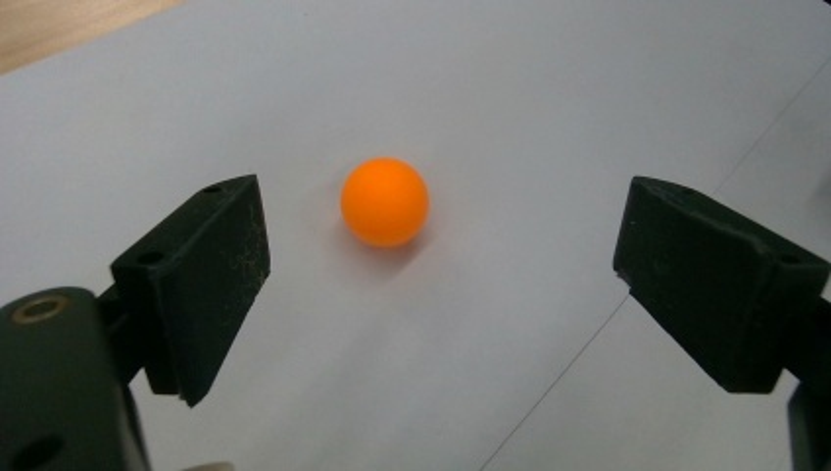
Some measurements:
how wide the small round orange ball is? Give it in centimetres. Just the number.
3.9
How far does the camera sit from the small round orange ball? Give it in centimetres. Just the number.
17.9
